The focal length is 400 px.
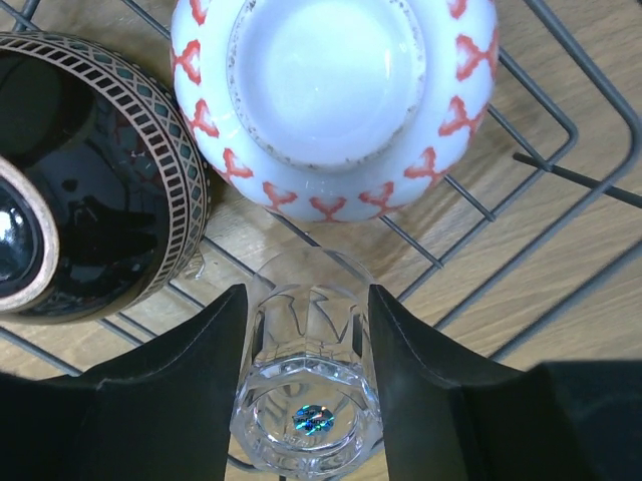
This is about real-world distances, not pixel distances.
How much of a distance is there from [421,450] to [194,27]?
0.379ft

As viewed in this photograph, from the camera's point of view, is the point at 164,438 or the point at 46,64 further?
the point at 46,64

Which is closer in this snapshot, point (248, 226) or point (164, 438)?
point (164, 438)

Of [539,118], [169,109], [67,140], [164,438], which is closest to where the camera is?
[164,438]

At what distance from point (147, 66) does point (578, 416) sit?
0.627 feet

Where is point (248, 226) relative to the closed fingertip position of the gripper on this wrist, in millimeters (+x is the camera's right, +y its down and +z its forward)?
(-32, -28, 51)

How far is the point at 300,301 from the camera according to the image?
14.4 cm

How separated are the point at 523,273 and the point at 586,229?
3.7 cm

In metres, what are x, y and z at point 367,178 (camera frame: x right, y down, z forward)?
(0.013, -0.019, 0.117)

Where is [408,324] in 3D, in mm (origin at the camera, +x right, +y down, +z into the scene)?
(22, 21, 102)

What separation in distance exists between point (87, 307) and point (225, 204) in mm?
79

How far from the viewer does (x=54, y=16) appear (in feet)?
0.533

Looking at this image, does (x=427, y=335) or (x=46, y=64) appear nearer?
(x=427, y=335)

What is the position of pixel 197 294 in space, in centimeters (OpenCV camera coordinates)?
(-6.9, 2.8, 21.6)

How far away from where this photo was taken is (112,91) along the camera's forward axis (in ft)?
0.413

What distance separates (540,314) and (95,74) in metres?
0.237

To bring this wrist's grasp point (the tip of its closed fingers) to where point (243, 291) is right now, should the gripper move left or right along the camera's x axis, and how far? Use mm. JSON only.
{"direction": "left", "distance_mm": 22}

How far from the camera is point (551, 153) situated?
0.184 meters

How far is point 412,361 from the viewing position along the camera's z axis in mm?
78

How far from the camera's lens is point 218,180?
0.625 ft

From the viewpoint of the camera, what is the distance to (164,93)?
0.148m

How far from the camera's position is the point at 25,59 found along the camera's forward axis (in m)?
0.116

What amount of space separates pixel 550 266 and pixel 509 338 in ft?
0.160

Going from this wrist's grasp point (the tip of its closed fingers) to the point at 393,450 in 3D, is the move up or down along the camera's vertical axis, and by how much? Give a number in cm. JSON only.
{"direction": "down", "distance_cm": 3.0}

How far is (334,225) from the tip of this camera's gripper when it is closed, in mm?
58

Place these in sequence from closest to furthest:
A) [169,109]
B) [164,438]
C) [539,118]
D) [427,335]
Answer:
[164,438]
[427,335]
[169,109]
[539,118]

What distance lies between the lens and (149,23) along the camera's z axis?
0.533 ft
